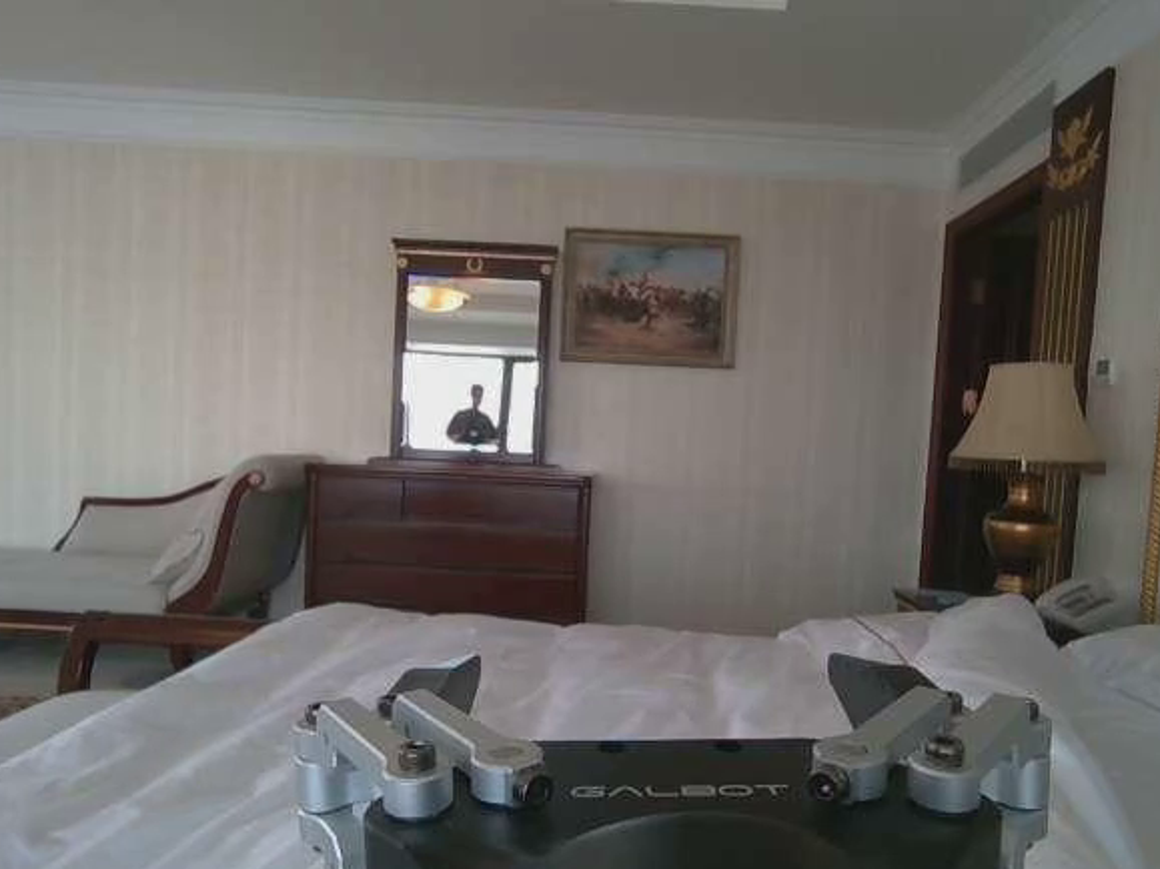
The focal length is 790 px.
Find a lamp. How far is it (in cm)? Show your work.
Position in the image: (1030, 429)
Opposite edges: (993, 365), (1053, 543)
Size in the image = √((1053 - 993)² + (543 - 365)²) = 188 px
Physical size ≈ 56.7 cm
Depth = focal length · physical size / size in the image = 790 · 56.7 / 188 = 238.3 cm
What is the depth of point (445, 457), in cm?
361.1
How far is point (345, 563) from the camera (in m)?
3.19
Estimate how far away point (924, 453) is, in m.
3.68
